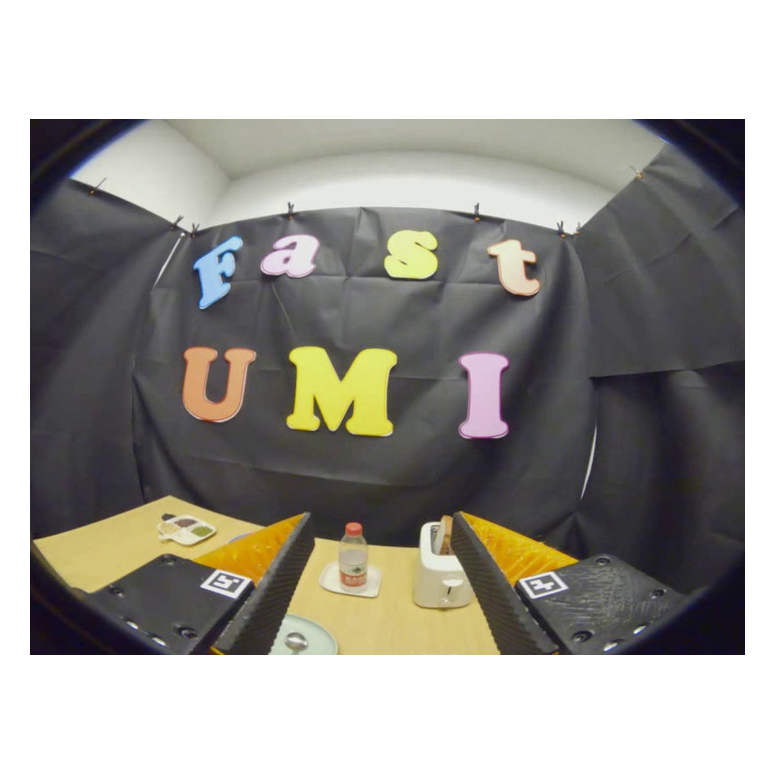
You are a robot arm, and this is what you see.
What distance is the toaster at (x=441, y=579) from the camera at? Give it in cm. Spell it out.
Thirty-seven centimetres
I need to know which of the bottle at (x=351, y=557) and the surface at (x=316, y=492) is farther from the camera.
The surface at (x=316, y=492)
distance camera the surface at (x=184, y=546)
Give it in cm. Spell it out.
Forty-six centimetres
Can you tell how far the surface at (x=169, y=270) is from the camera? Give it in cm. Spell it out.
Eighty-five centimetres
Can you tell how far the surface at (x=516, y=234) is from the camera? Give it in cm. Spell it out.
Ninety-three centimetres
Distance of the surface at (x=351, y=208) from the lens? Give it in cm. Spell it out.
Ninety-three centimetres
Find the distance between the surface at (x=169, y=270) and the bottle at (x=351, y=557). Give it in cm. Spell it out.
One hundred thirty-nine centimetres
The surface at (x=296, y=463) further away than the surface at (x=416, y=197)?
No
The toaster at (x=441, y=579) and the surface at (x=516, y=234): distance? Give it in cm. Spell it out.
One hundred thirty-four centimetres
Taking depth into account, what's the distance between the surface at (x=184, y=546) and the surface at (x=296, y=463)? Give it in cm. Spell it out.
Forty-nine centimetres
